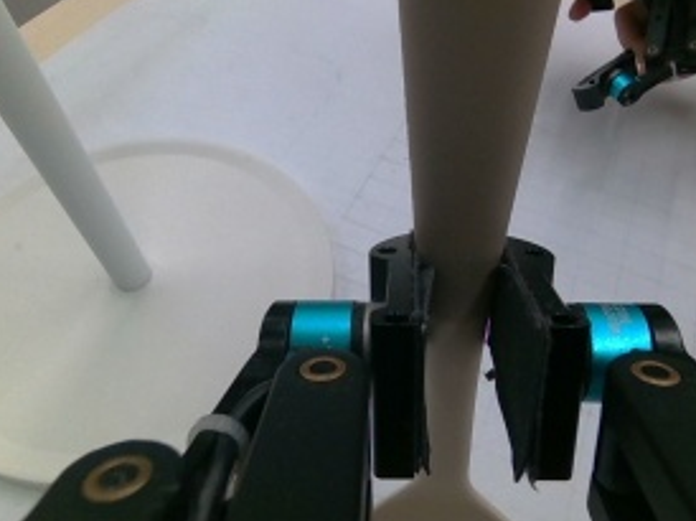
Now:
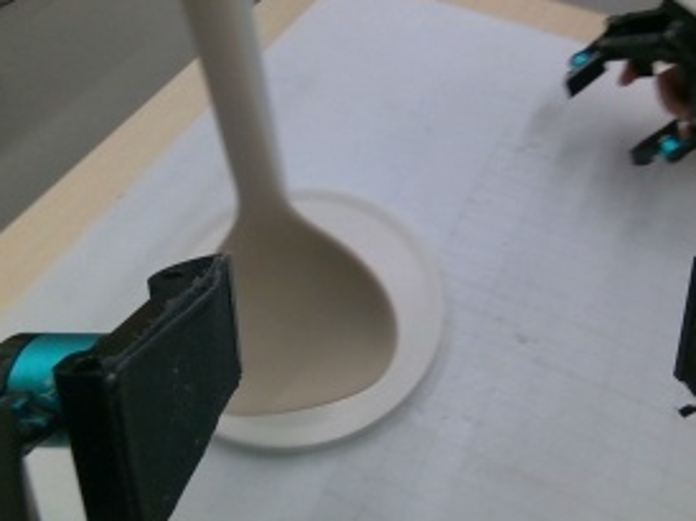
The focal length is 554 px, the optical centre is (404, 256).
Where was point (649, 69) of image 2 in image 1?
[606, 2]
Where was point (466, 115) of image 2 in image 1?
[387, 60]
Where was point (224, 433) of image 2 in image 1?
out of view
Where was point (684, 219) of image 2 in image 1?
[647, 181]
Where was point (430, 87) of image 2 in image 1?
[346, 29]
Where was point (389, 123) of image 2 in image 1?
[291, 67]
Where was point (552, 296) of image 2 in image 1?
hidden
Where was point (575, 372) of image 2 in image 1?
hidden
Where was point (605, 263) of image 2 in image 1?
[548, 232]
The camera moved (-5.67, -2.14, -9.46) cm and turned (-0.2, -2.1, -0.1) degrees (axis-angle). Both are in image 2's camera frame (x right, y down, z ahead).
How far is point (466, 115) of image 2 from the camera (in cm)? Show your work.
Match in image 1: (387, 60)
Lens distortion: small
With the camera's turn undone = (387, 60) rotated by (0.2, 2.1, 0.1) degrees = (408, 58)
Disparity in x = 408 - 466 = -58 px
Pixels from centre = 408 - 404 = 4 px
Depth = (focal length * move right - pixels from centre * move ahead) / disparity = (554 * (-5.67) - 4 * (-9.46)) / (-58) = (-3141.18 - (-37.84)) / (-58) = -3103.34 / (-58) = 53.5 cm
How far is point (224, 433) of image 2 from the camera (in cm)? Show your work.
Match in image 1: out of view, so can't triangulate
Depth: about 33.5 cm
